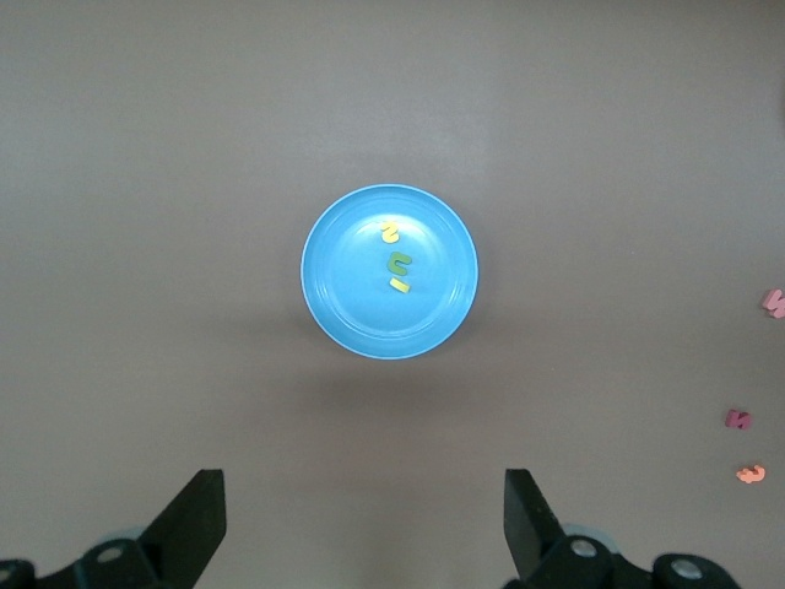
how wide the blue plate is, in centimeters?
19.6

